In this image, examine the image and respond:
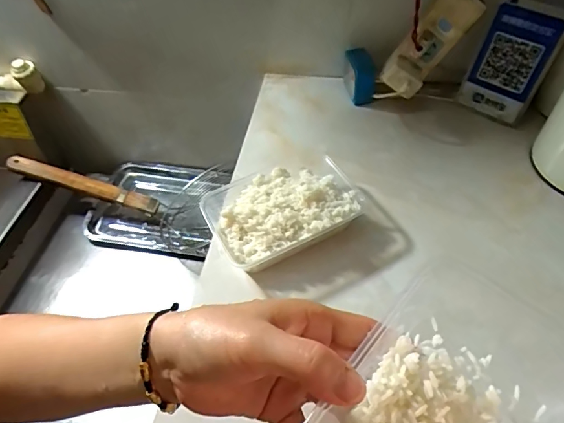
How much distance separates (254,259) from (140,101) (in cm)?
54.4

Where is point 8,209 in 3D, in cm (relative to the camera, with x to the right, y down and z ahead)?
(-54.7, -0.3, 84.7)

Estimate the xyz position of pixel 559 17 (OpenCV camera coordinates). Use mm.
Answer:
(329, -230, 505)

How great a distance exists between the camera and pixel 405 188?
0.520 m

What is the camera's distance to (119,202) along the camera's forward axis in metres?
0.797

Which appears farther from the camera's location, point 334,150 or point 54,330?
point 334,150

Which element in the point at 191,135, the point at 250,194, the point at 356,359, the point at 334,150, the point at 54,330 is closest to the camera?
the point at 356,359

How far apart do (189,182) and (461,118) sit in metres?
0.519

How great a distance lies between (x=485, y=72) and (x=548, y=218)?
0.211 metres

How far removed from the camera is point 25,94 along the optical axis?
723 mm

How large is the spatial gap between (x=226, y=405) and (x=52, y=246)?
0.710 meters

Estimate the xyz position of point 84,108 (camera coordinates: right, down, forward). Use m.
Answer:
(-0.389, -0.202, 0.835)

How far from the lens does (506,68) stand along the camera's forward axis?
555 mm

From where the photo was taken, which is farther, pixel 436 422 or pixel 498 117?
pixel 498 117

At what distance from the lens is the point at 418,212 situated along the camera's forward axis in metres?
0.506

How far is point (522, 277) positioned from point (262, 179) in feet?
1.019

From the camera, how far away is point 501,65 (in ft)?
1.826

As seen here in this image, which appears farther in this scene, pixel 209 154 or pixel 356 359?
pixel 209 154

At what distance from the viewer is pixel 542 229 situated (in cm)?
50.0

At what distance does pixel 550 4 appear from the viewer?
50.5cm

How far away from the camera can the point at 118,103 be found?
825mm

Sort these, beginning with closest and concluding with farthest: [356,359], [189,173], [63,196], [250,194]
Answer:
[356,359] → [250,194] → [63,196] → [189,173]

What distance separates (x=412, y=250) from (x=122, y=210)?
0.573 m
